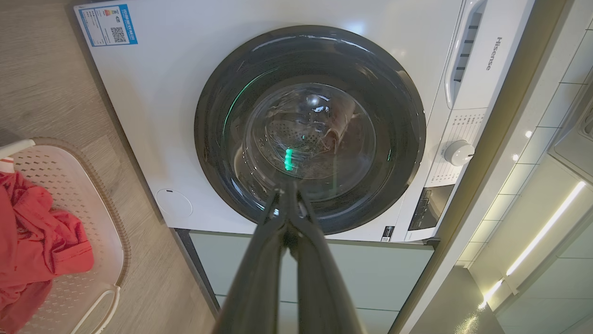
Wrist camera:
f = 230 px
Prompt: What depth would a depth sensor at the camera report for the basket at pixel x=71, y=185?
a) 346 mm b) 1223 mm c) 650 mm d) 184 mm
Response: a

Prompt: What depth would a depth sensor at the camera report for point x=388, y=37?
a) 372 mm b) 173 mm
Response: a

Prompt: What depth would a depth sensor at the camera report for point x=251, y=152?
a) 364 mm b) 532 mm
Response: b

